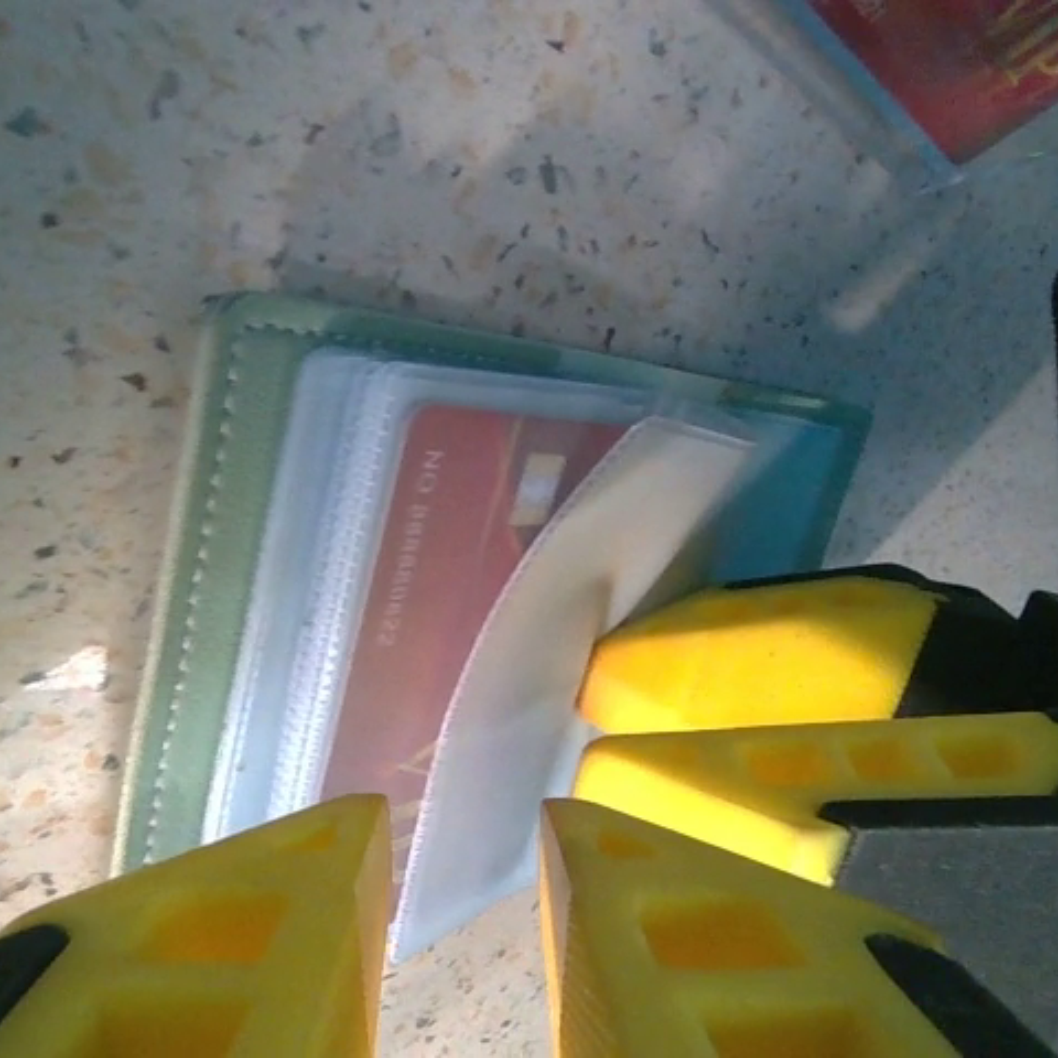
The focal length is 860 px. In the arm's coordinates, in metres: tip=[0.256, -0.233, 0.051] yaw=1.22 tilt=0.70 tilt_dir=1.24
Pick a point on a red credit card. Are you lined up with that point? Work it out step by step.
Red credit card: pixel (463, 563)
Where the gripper would land if lowered vertically: (327, 717)
Gap right in the image ≈ 0.022 m
Gap up in the image ≈ 0.016 m
Image right, in the arm's axes = (cos(yaw), sin(yaw)) = (cos(1.22), sin(1.22)) = (0.344, 0.939)
Image up, in the arm's axes = (-sin(yaw), cos(yaw)) = (-0.939, 0.344)
Move = gap right * image right + gap up * image up = 0.022 * (0.344, 0.939) + 0.016 * (-0.939, 0.344) = (-0.007, 0.026) m
New position = tip + move = (0.256, -0.233) + (-0.007, 0.026) = (0.249, -0.207) m
Length of the move = sqrt((-0.007)^2 + 0.026^2) = 0.027 m
Lined up (within 0.02 m)? 0.027 >= 0.02, so no
